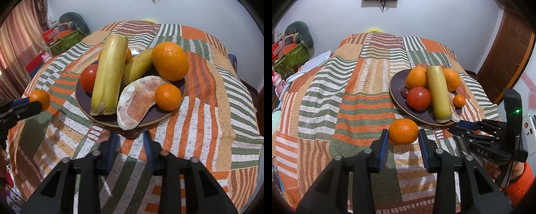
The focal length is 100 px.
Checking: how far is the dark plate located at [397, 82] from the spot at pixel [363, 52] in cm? 23.5 cm.
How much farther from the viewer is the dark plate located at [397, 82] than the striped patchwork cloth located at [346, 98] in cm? 5.4 cm.
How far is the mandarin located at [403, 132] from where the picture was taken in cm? 10.7 cm.
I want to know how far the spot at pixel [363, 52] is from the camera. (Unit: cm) 34.1 cm.
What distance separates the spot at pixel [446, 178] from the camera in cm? 4.6 cm.
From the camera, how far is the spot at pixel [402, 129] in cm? 10.8 cm.
